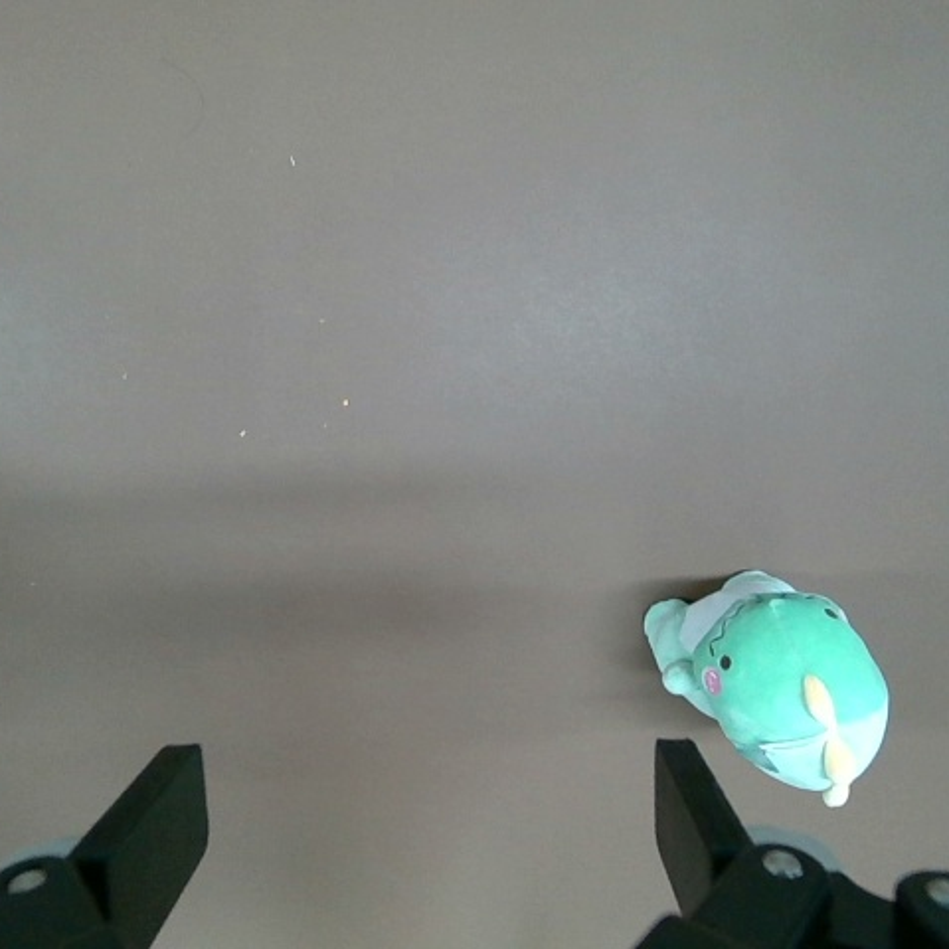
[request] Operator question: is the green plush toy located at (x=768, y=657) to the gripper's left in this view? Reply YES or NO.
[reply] NO.
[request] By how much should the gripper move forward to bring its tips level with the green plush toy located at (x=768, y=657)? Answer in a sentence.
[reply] Along where the gripper points, the separation between its tips and the green plush toy located at (x=768, y=657) is 25.3 centimetres.
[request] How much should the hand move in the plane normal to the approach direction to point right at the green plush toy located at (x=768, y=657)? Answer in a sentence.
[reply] To line the gripper up with the green plush toy located at (x=768, y=657) in its own frame, it should move 17.3 centimetres right and 7.0 centimetres down.
